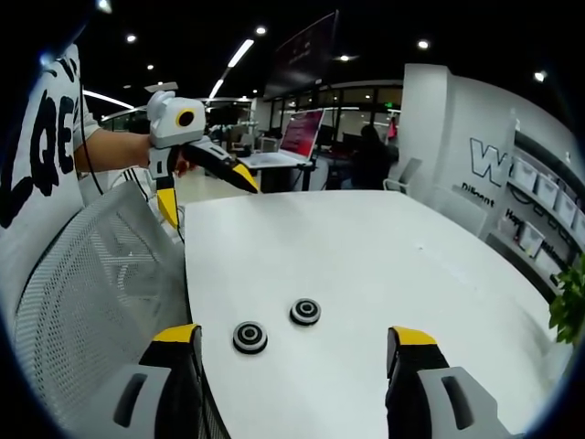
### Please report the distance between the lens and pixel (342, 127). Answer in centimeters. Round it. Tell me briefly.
Maybe 369 cm.

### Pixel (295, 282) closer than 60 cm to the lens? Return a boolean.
True

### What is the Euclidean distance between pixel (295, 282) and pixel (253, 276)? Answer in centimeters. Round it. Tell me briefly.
Straight line: 7 cm.

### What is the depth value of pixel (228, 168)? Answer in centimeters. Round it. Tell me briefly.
Depth: 22 cm.

